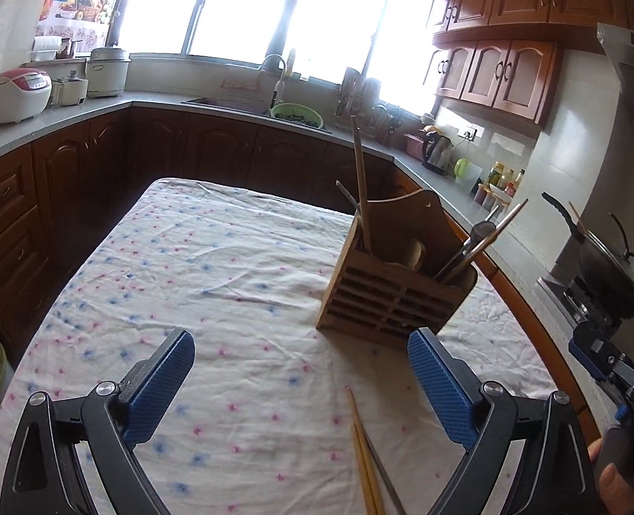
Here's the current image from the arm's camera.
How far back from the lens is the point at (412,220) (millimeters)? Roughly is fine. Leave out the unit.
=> 310
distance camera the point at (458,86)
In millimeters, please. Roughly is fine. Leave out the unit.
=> 1243
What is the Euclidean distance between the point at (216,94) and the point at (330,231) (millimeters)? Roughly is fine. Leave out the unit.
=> 1611
